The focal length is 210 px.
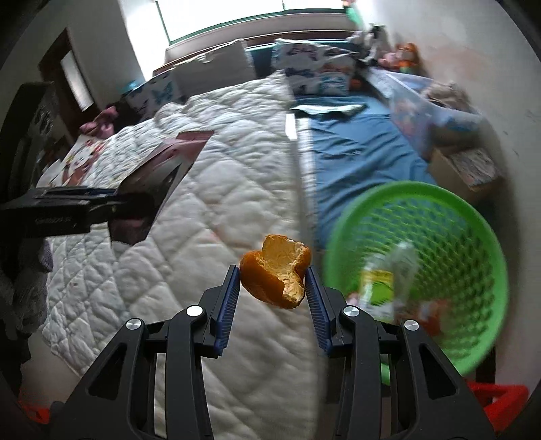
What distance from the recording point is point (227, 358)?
0.446 feet

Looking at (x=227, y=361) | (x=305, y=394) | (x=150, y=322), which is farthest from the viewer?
(x=150, y=322)

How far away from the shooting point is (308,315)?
151 millimetres

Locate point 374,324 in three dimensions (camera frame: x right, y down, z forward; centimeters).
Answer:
(3.9, 4.0, 6.5)

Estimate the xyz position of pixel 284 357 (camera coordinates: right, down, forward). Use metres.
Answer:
(0.009, 0.105, 0.132)

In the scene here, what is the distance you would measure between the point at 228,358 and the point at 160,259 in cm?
13.1

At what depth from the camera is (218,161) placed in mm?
292

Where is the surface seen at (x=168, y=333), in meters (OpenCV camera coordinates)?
(-0.037, 0.041, 0.059)

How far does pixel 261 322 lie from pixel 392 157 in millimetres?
762

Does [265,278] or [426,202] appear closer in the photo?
[265,278]

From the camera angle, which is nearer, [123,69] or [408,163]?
[408,163]

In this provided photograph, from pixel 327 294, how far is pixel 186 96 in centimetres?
177.9

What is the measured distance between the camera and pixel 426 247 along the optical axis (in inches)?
11.74

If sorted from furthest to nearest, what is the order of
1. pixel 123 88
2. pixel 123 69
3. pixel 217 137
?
pixel 123 88 → pixel 123 69 → pixel 217 137

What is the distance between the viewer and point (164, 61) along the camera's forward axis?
63.01 inches

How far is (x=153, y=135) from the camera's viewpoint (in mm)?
439

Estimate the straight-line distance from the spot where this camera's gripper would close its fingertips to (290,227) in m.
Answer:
0.081

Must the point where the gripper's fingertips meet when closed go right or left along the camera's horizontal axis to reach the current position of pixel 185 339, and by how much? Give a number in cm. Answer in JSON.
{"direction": "left", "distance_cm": 3.0}

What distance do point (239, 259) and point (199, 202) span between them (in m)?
0.100

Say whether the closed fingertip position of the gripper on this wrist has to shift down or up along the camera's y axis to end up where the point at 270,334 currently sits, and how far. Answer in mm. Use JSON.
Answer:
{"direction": "down", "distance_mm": 53}

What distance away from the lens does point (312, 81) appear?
113.2cm

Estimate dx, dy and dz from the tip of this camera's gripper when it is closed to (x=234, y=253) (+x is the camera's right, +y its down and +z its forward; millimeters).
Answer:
(-37, -3, 67)

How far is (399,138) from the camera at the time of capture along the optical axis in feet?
2.416

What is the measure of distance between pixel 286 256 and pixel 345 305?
52 mm

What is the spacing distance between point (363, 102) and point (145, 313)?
131.9 centimetres

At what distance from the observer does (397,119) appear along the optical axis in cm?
76.7

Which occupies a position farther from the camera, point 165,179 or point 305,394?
point 165,179
